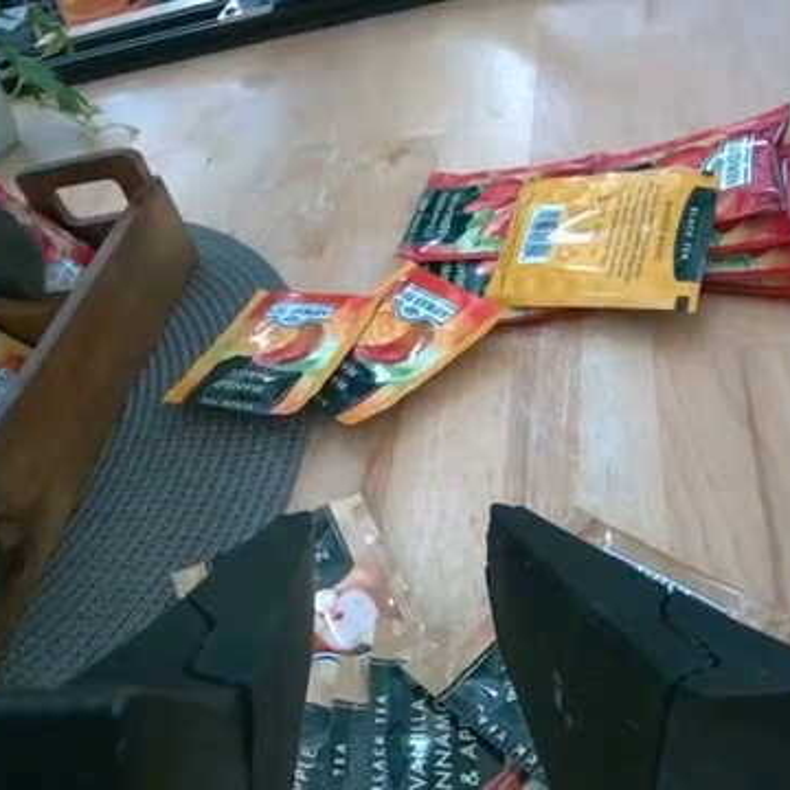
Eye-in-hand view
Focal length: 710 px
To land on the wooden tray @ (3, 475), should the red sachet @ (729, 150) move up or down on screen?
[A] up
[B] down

B

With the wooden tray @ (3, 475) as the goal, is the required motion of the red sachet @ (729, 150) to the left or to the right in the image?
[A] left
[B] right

A

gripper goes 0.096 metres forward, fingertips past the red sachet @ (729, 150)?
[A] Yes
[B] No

B

